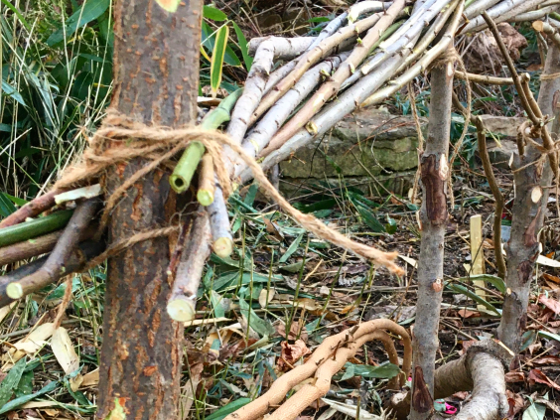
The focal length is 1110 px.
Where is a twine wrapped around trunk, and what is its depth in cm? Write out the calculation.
Pixel: (165, 149)
Opposite edges: (85, 152), (393, 252)
Apparent size = sqrt((393 - 85)^2 + (252 - 152)^2) = 324 px
Physical size ≈ 22.8 cm
Distance from the camera = focal length * physical size / apparent size = 1110 * 22.8 / 324 = 78.1 cm
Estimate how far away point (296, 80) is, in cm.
92.0
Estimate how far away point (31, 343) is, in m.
1.78
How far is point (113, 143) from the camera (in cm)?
78.6
